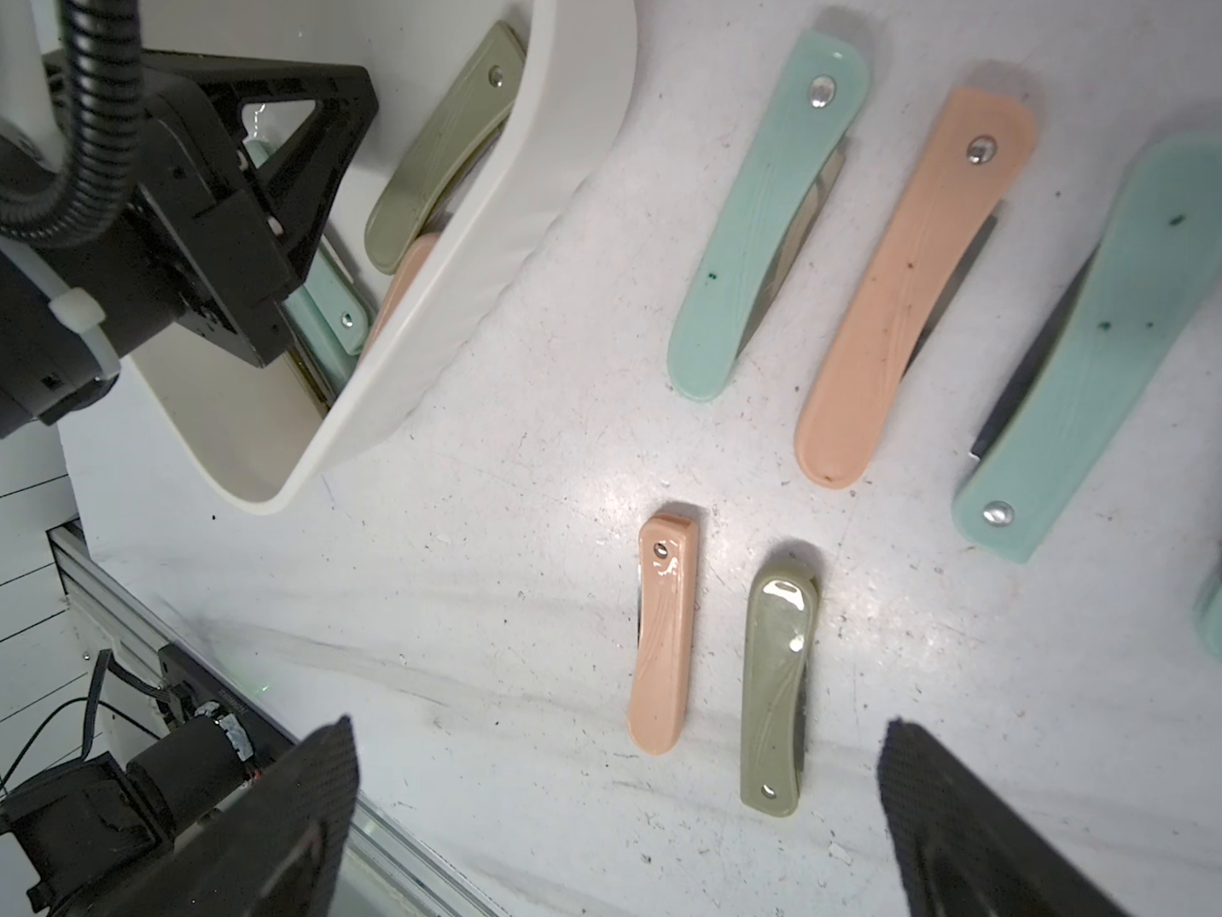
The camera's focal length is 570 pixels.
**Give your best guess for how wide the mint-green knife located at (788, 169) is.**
2.4 cm.

